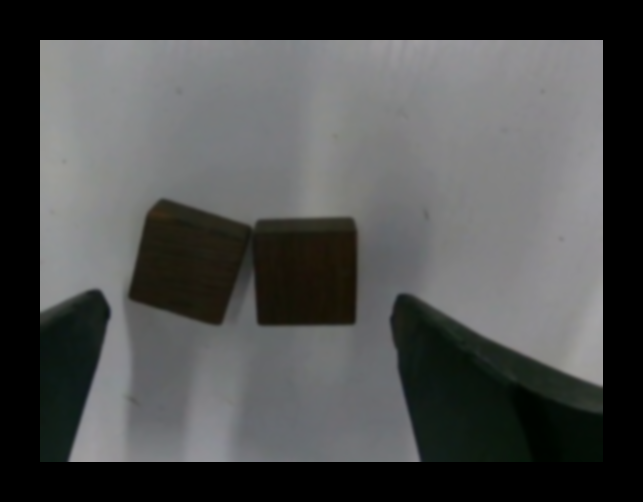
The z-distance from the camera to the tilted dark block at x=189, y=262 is 14.7 cm.
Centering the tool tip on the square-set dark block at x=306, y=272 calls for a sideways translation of 1.7 cm to the right.
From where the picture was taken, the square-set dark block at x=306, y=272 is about 14.4 cm away.
